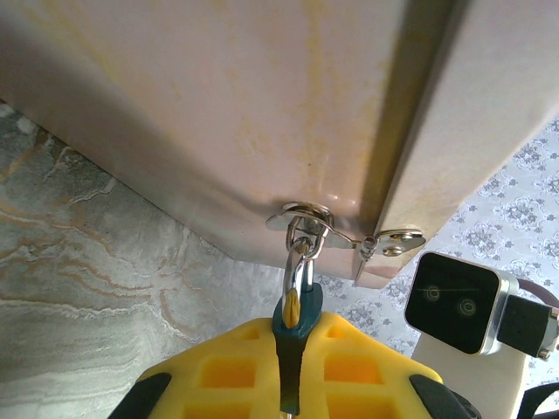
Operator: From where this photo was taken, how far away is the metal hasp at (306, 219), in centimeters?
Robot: About 8.3 cm.
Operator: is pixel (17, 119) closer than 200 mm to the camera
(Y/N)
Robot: Y
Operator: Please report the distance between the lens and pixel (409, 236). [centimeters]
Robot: The depth is 8.2 cm.
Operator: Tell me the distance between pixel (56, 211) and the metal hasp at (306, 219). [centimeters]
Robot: Looks like 5.8 cm.
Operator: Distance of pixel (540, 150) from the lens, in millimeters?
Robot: It's 634 mm away.
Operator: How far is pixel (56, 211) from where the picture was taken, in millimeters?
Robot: I'd say 78 mm.
